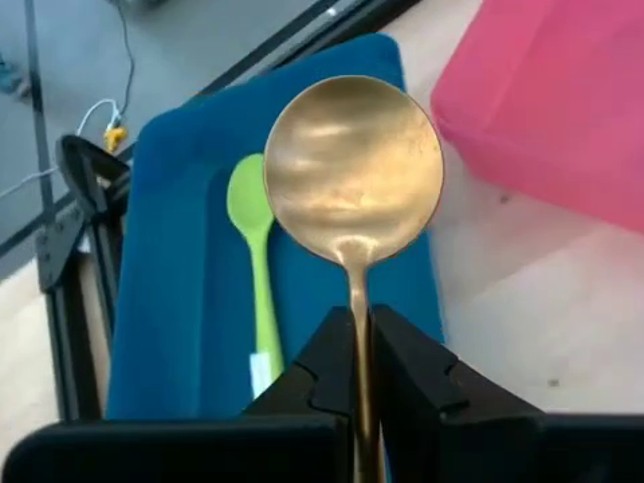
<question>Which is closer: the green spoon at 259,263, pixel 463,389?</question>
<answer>Pixel 463,389.</answer>
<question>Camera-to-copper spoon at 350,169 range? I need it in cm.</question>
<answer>11.5 cm.</answer>
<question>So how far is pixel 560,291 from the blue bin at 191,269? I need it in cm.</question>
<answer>22.8 cm.</answer>
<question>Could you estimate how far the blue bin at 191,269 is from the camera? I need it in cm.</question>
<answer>30.4 cm.</answer>
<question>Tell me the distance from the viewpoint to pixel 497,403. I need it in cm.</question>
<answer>6.0 cm.</answer>
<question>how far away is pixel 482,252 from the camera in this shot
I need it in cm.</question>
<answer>24.2 cm.</answer>
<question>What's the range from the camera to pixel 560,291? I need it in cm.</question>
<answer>22.0 cm.</answer>
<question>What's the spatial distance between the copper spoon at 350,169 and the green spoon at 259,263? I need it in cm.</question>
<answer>17.9 cm.</answer>
